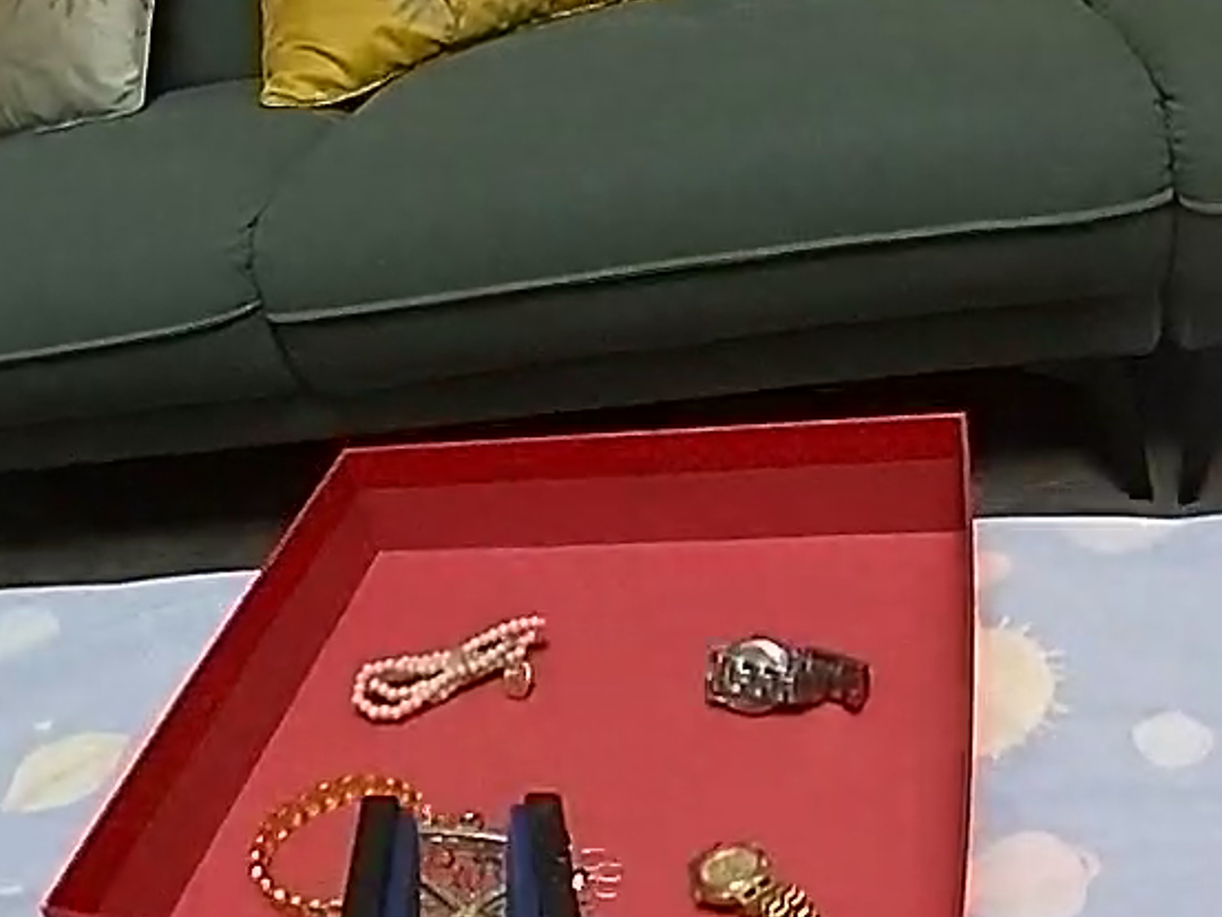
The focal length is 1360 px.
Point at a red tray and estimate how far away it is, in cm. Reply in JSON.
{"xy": [659, 546], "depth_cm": 50.8}
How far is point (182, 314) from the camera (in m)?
1.095
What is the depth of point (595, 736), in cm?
43.0
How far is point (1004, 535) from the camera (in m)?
0.457
